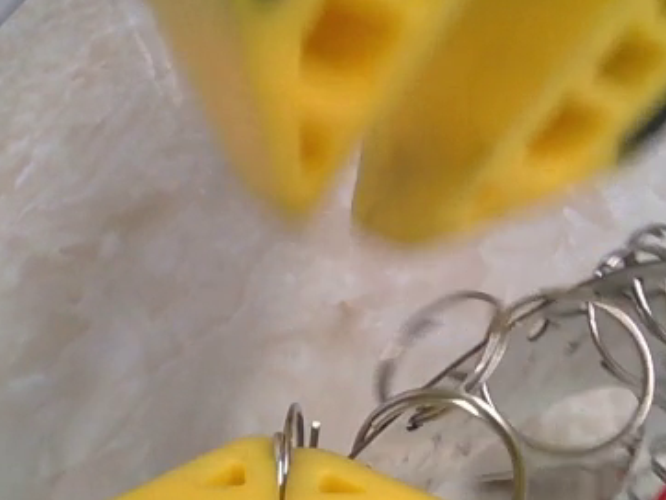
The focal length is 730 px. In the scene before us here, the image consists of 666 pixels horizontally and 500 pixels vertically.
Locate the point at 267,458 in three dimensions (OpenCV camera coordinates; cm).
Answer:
(-0.8, 2.5, 8.6)

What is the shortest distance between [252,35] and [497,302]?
236mm

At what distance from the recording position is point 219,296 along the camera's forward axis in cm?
31.8

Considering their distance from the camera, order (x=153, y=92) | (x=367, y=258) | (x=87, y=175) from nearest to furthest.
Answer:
(x=367, y=258), (x=87, y=175), (x=153, y=92)

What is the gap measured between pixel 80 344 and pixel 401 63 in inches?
10.72

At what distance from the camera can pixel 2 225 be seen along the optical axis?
0.379 meters

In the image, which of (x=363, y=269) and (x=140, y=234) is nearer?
(x=363, y=269)

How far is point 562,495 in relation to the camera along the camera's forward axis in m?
0.227

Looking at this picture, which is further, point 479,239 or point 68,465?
point 479,239

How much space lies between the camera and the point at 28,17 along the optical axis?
1.798ft

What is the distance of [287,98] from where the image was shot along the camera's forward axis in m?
0.074

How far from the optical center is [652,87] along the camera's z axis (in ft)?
0.304

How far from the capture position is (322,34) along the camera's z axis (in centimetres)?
7.8

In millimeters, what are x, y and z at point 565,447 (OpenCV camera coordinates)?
(75, 64, 242)

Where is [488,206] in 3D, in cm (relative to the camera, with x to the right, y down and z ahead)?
(2.1, -0.6, 10.0)

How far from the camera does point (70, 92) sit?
0.458 m

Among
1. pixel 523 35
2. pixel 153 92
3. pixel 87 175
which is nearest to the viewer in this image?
pixel 523 35

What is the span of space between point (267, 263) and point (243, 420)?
0.078 meters

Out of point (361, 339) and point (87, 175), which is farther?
point (87, 175)

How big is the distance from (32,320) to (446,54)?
28.0cm

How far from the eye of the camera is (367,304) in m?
0.301
